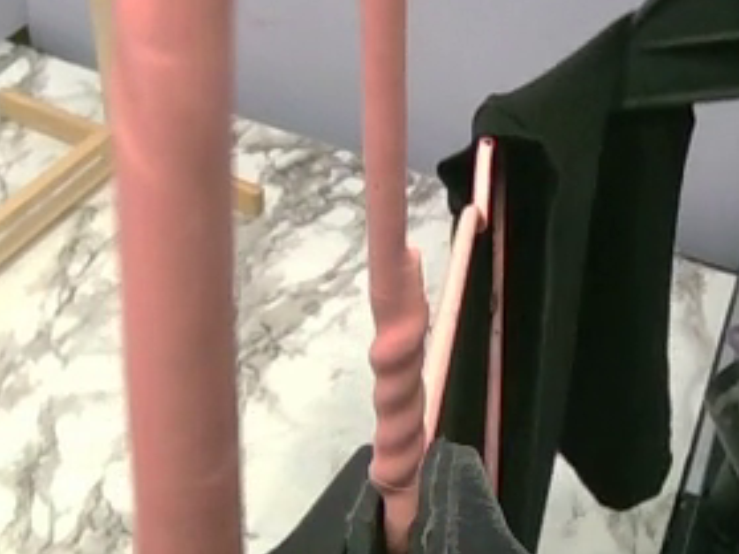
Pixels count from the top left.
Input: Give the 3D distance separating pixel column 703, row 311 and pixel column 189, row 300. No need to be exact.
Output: About 82 cm.
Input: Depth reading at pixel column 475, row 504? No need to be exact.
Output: About 11 cm.
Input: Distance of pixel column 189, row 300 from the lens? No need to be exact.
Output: About 6 cm.
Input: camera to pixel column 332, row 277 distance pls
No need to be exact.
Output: About 84 cm.
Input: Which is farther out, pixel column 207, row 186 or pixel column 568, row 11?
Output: Pixel column 568, row 11.
